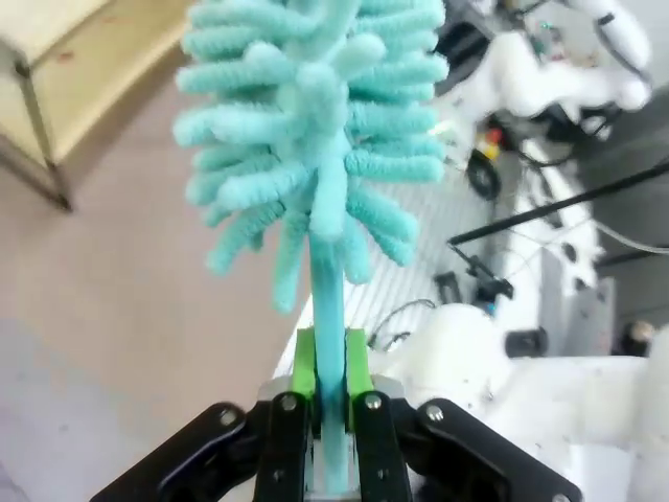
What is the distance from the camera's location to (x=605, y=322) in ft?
3.026

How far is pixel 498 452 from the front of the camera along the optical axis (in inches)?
3.18

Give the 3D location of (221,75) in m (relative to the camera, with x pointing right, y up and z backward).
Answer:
(-0.027, 0.042, -0.079)

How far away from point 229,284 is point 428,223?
0.632 meters

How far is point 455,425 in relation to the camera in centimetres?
9.2

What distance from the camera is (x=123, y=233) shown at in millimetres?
510

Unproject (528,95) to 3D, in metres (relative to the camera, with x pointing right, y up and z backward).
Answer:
(0.473, 0.395, -0.791)

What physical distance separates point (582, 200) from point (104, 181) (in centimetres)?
82.6

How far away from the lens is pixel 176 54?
0.597 metres

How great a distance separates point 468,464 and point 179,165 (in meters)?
0.604

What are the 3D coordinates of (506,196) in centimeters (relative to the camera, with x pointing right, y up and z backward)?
(57.6, 20.5, -118.3)

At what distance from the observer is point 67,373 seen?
42.8 centimetres

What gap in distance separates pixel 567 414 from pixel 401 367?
0.253 m

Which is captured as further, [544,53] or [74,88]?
[544,53]

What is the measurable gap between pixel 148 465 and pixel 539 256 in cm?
126.9

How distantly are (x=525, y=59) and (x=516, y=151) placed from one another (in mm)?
475

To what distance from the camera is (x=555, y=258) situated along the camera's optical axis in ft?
3.807

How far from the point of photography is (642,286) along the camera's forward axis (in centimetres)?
163.2

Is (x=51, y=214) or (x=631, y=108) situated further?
(x=631, y=108)

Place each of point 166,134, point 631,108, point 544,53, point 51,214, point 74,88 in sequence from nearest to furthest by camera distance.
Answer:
point 74,88 → point 51,214 → point 166,134 → point 631,108 → point 544,53

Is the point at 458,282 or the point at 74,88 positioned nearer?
the point at 74,88

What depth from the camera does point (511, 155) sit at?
4.044 feet

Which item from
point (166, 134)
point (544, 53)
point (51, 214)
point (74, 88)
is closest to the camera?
point (74, 88)
